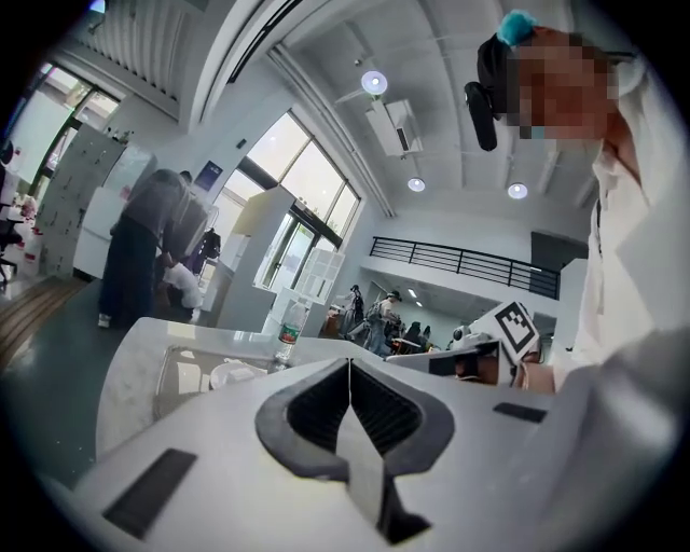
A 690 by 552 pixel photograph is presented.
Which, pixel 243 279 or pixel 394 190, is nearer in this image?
pixel 243 279

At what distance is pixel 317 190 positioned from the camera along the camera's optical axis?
4054 mm

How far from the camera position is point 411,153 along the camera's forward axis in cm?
411.2

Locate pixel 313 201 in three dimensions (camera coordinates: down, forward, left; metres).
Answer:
(-2.015, 4.027, 0.918)

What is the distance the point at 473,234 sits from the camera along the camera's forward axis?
4.269 meters

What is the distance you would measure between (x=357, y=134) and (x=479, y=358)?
5.550 metres

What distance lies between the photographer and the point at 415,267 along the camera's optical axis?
4717 millimetres

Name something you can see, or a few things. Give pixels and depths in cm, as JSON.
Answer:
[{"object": "plate", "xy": [229, 373], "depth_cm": 30.7}]

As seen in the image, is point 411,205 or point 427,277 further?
point 411,205

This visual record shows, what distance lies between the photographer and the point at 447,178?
14.615ft

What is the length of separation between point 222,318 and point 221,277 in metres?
0.557

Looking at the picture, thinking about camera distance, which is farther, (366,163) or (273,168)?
(366,163)

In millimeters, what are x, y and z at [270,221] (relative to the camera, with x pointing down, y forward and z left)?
(-627, 1683, 880)

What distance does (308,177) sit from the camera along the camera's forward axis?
3754 millimetres

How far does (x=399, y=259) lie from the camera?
5348 mm

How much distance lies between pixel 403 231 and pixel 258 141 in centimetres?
505.6

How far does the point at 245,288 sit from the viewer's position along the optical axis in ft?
5.262

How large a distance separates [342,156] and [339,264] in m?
3.139
